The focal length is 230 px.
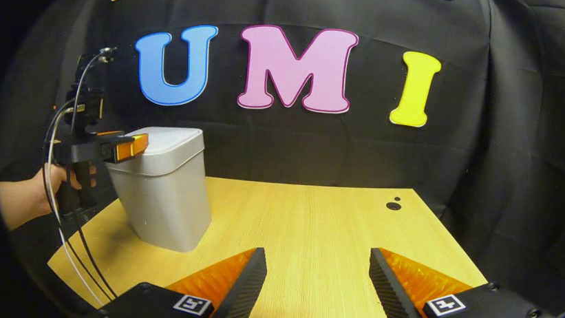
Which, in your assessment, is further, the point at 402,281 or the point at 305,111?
the point at 305,111

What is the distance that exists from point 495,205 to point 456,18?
0.849 meters

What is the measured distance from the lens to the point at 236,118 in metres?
0.704

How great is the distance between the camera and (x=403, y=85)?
0.601 meters

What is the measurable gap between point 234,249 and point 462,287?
53.1 cm

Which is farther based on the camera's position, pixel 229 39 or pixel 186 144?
pixel 229 39

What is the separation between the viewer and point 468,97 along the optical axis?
584mm

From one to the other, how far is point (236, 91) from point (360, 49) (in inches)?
16.05

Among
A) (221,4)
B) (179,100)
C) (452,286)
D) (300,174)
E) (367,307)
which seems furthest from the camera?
(300,174)

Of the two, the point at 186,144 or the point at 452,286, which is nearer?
the point at 452,286

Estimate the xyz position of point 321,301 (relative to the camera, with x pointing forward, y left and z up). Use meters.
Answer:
(0.362, -0.070, -0.332)

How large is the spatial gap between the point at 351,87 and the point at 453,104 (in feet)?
1.344

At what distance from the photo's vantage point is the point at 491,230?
0.542 metres

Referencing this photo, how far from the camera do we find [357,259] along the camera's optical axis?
0.480 m

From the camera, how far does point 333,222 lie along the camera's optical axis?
0.628 meters

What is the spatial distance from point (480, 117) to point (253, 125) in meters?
0.897

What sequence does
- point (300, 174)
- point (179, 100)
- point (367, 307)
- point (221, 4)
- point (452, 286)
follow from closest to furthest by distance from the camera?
1. point (452, 286)
2. point (367, 307)
3. point (221, 4)
4. point (179, 100)
5. point (300, 174)

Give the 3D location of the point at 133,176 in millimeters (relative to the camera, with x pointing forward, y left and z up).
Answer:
(389, 318, -41)

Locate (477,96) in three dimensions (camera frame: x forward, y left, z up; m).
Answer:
(0.576, -0.743, 0.282)

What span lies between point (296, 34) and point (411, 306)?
2.273ft

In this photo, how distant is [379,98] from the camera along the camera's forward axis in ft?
2.068

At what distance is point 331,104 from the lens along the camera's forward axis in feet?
2.140

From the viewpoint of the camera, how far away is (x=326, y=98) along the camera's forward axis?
643 millimetres
